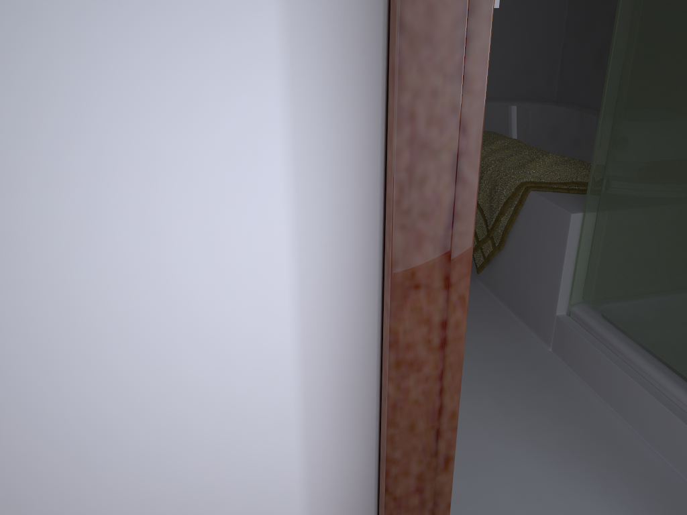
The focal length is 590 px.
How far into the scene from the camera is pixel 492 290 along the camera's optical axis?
2.21m

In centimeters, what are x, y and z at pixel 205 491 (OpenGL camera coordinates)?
(-15, -25, -64)

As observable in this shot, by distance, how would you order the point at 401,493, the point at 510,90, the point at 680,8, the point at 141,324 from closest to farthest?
the point at 141,324 < the point at 401,493 < the point at 680,8 < the point at 510,90

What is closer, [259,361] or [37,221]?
[37,221]

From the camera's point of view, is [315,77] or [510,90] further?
[510,90]

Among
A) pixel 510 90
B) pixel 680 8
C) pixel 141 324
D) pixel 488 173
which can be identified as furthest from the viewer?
pixel 510 90

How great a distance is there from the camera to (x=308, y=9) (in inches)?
18.8

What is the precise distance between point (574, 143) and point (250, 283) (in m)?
2.82

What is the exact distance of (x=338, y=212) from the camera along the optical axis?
551 mm

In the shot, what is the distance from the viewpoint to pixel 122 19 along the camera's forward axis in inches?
17.6

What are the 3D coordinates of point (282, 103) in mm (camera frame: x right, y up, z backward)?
(-51, 129, -500)

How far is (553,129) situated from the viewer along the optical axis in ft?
10.3

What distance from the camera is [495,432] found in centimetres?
151

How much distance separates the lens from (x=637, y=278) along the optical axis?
1533 mm

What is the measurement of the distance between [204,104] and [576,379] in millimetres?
1536

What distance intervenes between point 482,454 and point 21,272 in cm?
121

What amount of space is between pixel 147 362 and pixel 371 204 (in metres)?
0.26

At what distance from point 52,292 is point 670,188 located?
136 centimetres

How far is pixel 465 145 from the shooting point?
0.50 metres

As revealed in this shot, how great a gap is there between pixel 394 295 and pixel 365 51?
0.21 meters

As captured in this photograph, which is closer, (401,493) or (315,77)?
(315,77)

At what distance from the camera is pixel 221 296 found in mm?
555

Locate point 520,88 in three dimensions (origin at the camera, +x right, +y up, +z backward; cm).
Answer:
(101, 97, -340)
